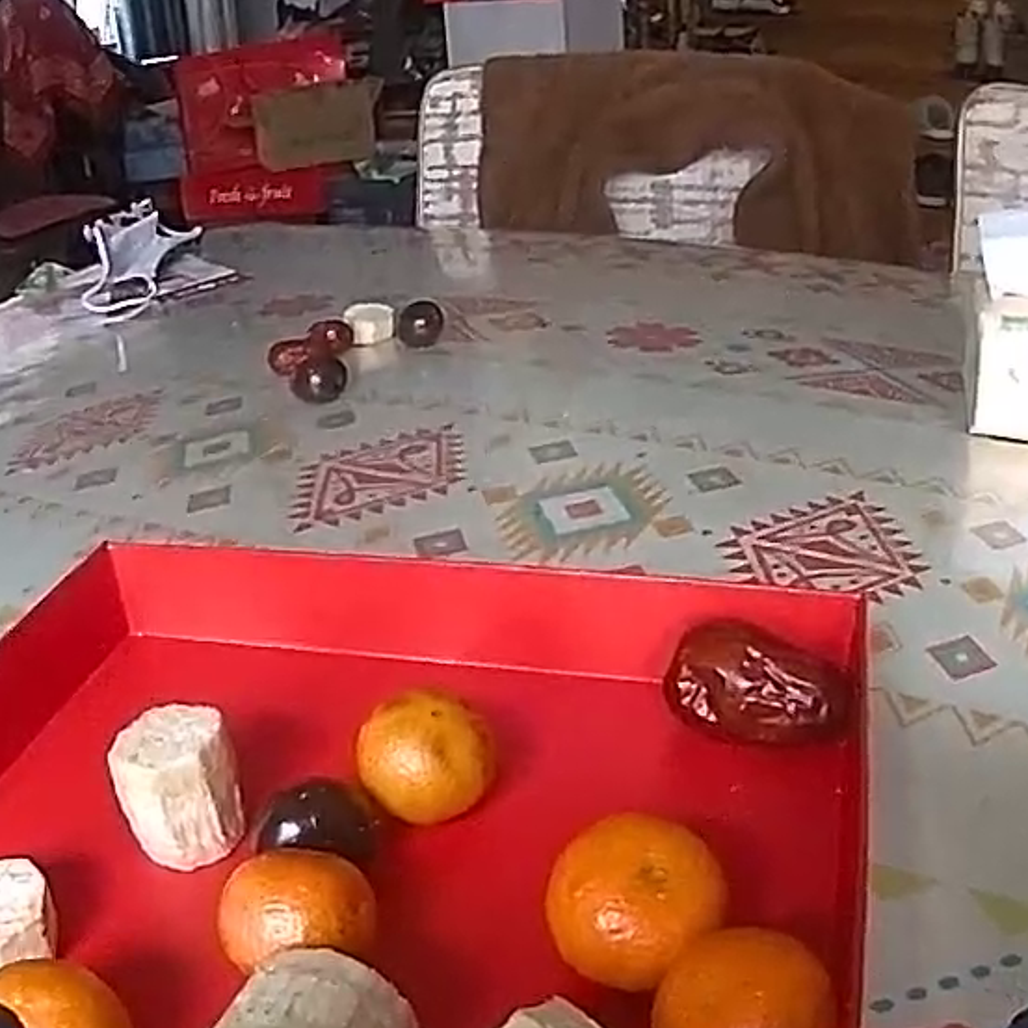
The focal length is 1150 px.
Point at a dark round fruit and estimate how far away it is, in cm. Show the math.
Position in the image: (318, 817)
Edge pixels: (266, 810), (380, 828)
Apparent size = √((380 − 266)² + (828 − 810)²) = 115 px
True size ≈ 2.7 cm
Depth = focal length × true size / apparent size = 1150 × 2.7 / 115 = 27.0 cm
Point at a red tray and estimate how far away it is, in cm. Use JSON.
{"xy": [467, 590], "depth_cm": 32.7}
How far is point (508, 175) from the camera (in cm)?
101.2
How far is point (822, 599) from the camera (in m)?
0.297
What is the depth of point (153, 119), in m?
3.343
